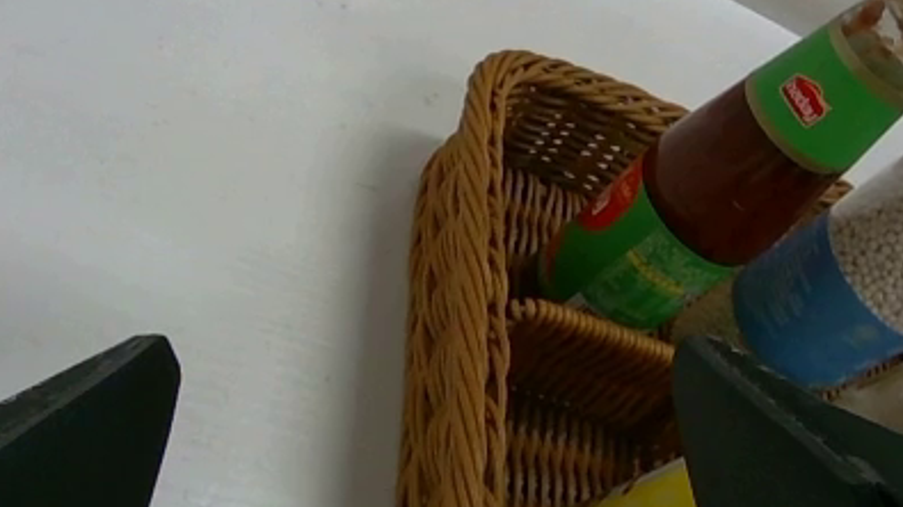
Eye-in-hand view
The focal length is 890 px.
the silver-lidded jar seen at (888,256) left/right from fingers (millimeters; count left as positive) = -154
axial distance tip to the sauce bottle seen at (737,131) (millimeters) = 119
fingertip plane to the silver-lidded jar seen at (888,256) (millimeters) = 108
